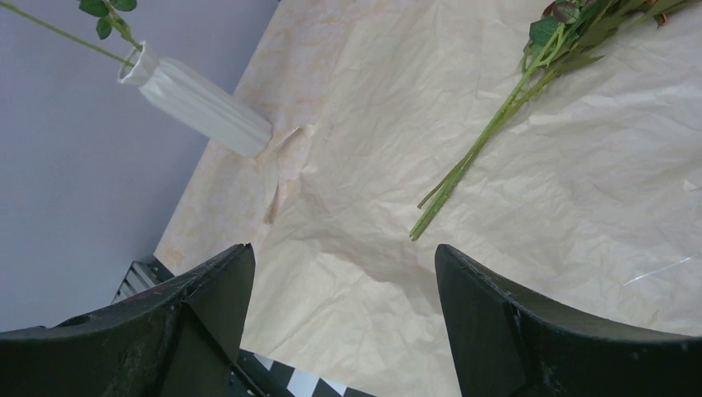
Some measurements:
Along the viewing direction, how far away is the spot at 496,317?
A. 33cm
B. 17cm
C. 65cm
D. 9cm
D
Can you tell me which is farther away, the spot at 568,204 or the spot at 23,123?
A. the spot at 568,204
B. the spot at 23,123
B
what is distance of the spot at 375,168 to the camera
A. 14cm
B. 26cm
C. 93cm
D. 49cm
D
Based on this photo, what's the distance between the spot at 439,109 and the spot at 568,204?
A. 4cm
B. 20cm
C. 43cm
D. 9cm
B
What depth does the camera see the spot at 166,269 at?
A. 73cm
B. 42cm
A
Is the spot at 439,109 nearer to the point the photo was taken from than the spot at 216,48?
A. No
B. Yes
B
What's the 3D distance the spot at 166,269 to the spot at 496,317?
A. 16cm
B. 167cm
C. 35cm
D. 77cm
D
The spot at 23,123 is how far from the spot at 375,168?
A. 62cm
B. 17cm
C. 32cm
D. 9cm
A
